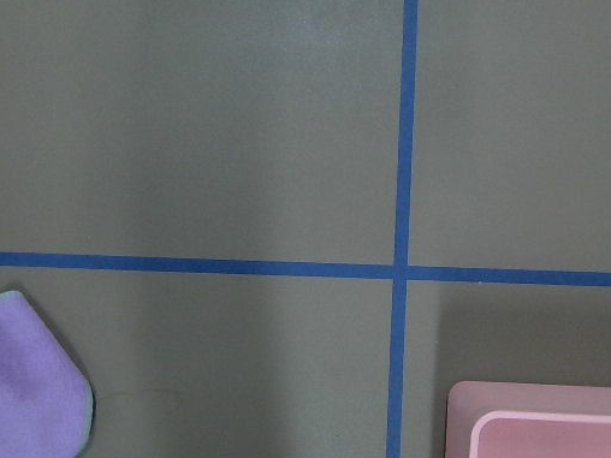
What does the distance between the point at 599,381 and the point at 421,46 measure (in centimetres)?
26.9

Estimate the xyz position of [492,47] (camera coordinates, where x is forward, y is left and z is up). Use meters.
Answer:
(0.393, -0.133, 0.129)

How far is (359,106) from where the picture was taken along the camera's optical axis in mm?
397

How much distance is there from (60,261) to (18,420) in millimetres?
111

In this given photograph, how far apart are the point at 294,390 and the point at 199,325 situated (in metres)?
0.082

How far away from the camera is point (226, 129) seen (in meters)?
0.401

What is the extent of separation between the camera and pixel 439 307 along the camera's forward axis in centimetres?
39.0

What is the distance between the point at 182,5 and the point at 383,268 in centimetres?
23.7

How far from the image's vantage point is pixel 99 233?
404 mm

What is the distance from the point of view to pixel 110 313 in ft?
1.323

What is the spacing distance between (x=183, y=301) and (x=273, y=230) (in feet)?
0.269

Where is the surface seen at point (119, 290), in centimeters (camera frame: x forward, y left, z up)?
(40.3, 13.3, -4.4)

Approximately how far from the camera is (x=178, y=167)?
1.320 ft

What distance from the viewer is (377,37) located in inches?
15.64

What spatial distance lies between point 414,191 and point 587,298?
0.144m

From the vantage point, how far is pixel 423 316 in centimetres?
39.1

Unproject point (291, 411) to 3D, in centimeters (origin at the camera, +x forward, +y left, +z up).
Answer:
(39.4, 1.0, -13.0)

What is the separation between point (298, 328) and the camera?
0.395m
